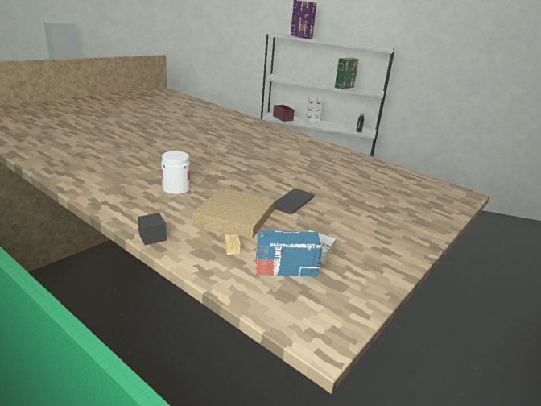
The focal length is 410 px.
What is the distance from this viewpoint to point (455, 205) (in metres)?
1.289

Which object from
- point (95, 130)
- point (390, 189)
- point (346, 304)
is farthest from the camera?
point (95, 130)

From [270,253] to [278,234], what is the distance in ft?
0.180

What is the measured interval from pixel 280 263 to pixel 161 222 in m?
0.298

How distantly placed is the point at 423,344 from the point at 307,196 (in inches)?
44.19

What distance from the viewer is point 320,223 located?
111.8cm

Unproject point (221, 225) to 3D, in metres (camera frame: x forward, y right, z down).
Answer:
(1.035, -0.122, 0.058)

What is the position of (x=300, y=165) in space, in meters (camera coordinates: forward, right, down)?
(1.487, 0.111, -0.137)

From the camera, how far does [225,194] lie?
1.152 meters

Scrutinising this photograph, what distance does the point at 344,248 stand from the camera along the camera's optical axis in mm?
1014

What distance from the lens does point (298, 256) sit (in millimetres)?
876

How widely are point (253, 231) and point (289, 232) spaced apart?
12.9 centimetres

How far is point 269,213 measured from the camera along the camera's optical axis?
3.675 feet

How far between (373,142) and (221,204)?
1.956 meters

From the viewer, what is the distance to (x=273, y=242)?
0.874m

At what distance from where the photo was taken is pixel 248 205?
1.108 metres

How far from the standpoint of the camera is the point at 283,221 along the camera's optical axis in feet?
3.655

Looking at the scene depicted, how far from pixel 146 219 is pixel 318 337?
486 millimetres

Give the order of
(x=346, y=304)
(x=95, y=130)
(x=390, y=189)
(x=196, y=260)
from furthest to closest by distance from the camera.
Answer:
(x=95, y=130) → (x=390, y=189) → (x=196, y=260) → (x=346, y=304)

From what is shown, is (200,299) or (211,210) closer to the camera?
(200,299)

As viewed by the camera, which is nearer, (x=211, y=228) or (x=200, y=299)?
(x=200, y=299)

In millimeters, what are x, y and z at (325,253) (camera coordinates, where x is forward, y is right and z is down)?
(944, 129, 118)

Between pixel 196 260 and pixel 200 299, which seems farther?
pixel 196 260
